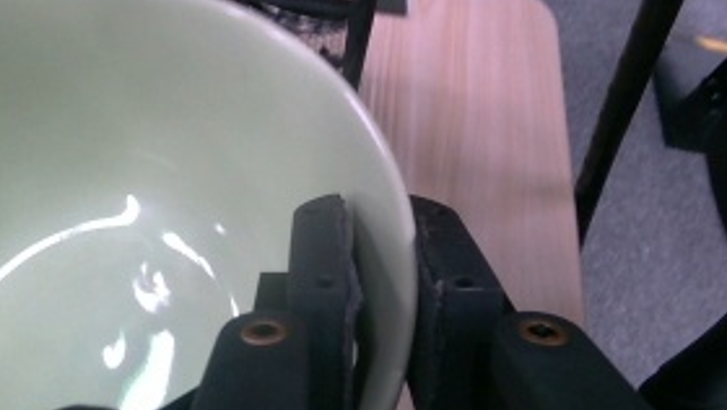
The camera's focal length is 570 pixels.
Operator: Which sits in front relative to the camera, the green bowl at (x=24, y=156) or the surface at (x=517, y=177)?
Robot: The green bowl at (x=24, y=156).
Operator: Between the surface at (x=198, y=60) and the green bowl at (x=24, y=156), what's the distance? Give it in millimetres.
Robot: About 59 mm.
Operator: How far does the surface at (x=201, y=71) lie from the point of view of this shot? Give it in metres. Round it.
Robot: About 0.14 m.
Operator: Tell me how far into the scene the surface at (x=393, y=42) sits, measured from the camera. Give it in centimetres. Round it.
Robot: About 27 cm.
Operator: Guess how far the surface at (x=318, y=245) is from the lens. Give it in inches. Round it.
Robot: About 3 in.
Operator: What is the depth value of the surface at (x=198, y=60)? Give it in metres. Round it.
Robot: About 0.14 m.
